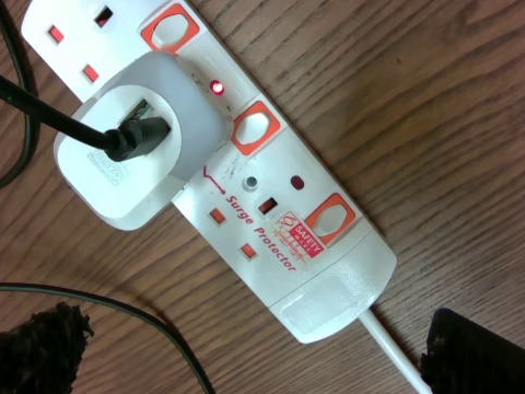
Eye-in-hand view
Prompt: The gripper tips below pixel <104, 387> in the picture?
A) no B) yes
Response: A

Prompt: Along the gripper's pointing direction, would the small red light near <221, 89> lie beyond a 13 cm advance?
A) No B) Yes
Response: A

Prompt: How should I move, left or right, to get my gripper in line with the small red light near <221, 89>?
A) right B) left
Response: B

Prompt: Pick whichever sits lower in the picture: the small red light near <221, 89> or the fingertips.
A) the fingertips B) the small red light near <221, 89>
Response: A

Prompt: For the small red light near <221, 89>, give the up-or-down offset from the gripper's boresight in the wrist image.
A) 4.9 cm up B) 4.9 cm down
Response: A

